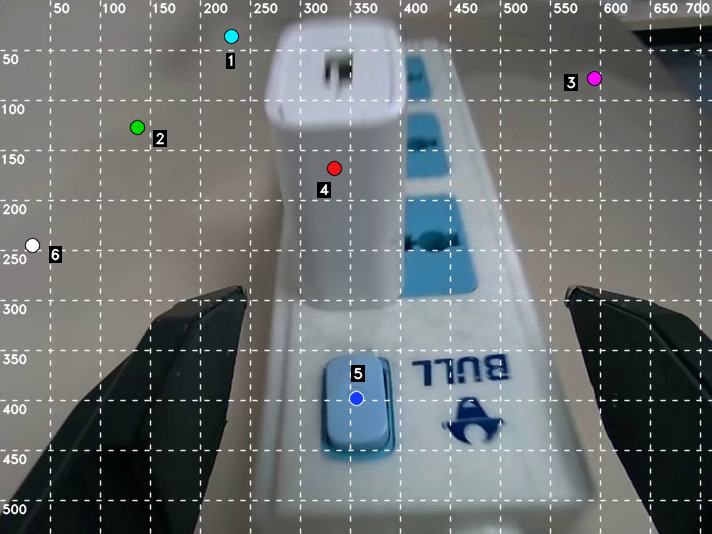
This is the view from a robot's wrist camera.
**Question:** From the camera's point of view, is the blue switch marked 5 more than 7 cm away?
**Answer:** yes

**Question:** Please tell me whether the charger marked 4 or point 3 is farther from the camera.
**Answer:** point 3

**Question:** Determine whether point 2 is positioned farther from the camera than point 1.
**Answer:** no

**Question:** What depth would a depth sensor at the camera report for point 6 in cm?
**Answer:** 17.1

